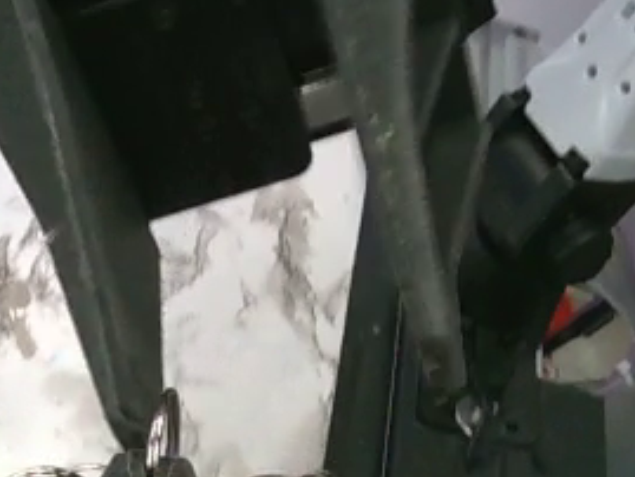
Query: How far away does the spot at pixel x=239, y=475 sit from the point where this was shot, in cm? A rough figure will do.
Result: 47
Query: Please compute the straight-line distance between the spot at pixel x=605, y=466 and the spot at pixel x=303, y=419. Measure in cm. A rough figure will do.
Result: 18
Query: Where along the depth axis is the spot at pixel x=194, y=303, counting from the camera, in cm? A rough figure will do.
Result: 54
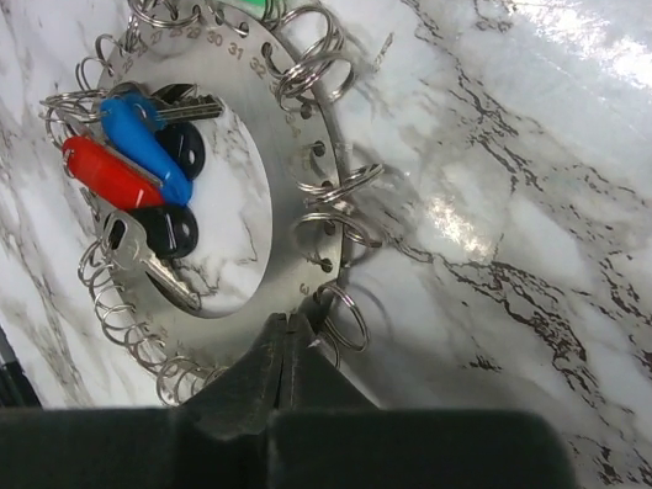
Query: How far away does the spot at pixel x=409, y=83 sit from the point where this was shot, in cm? A rough figure will do.
Result: 12
Query: Please compute the straight-line distance between the spot at pixel x=248, y=360 and the spot at pixel x=409, y=83. Measure in cm. A rough figure will do.
Result: 8
Query: Where along the depth axis is the spot at pixel x=248, y=360, counting from the camera, in cm? A rough figure will do.
Result: 10
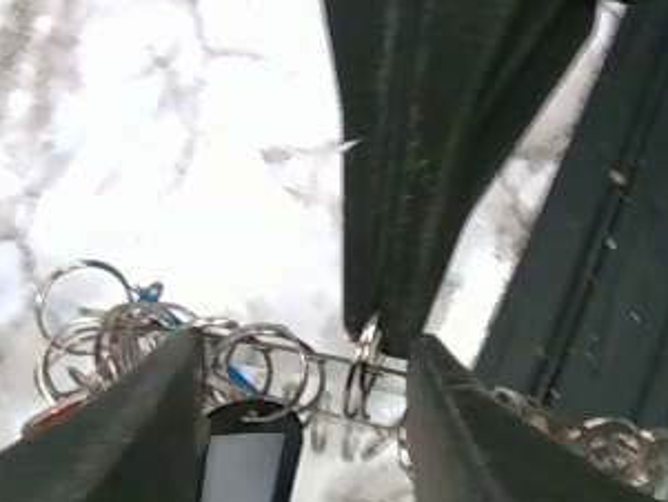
Query: How far away does the spot at pixel x=165, y=165 sit from the point where this was shot, in cm? A rough figure will do.
Result: 39
Query: Please compute the straight-line distance between the spot at pixel x=78, y=289 and the spot at pixel x=580, y=136. Measure in cm. A rough figure will do.
Result: 25
Query: Where along the depth axis is the spot at pixel x=567, y=469, counting from the camera, in cm? A rough figure will do.
Result: 9
